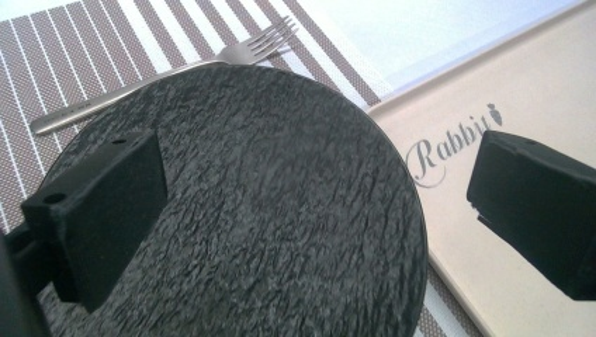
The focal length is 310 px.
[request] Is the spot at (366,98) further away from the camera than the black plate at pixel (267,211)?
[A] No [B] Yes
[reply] B
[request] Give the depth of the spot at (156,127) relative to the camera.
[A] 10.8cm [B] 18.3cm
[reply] B
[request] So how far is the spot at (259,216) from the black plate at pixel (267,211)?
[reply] 0.6cm
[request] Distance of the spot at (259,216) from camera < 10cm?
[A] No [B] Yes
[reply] A
